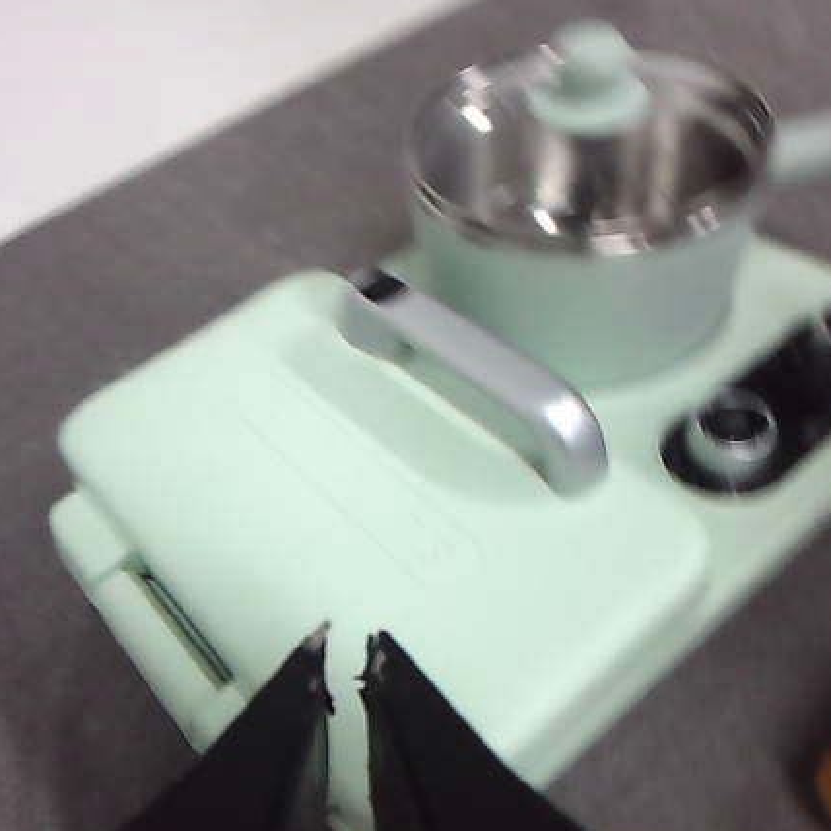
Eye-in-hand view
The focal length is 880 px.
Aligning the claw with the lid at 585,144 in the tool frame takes 0.10 meters to the right and 0.06 meters up.
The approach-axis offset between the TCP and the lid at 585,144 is 0.31 meters.
